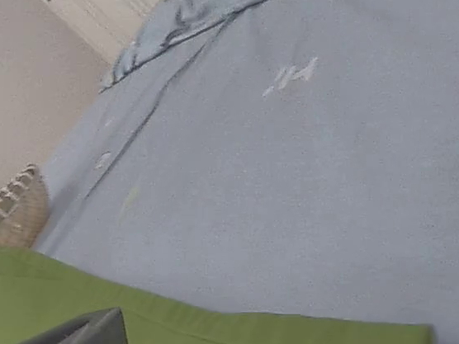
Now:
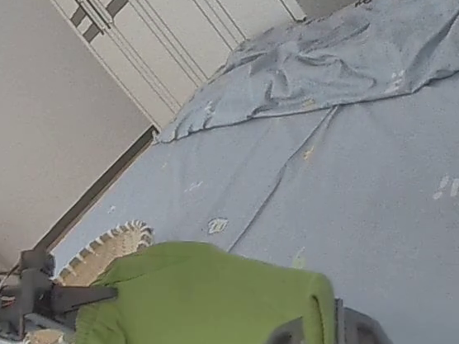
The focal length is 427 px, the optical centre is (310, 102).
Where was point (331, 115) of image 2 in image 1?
[223, 26]
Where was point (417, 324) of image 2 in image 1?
[191, 263]
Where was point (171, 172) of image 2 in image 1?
[99, 114]
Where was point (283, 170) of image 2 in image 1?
[165, 92]
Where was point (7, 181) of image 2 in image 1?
out of view
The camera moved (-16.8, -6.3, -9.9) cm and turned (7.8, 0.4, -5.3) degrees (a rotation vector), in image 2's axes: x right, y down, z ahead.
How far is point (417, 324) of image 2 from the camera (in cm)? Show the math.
Same point in image 1: (191, 263)
Lens distortion: too large to triangulate
Depth ≈ 31.8 cm
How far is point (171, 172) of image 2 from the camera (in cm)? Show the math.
Same point in image 1: (99, 114)
Lens distortion: too large to triangulate
Depth ≈ 104.7 cm
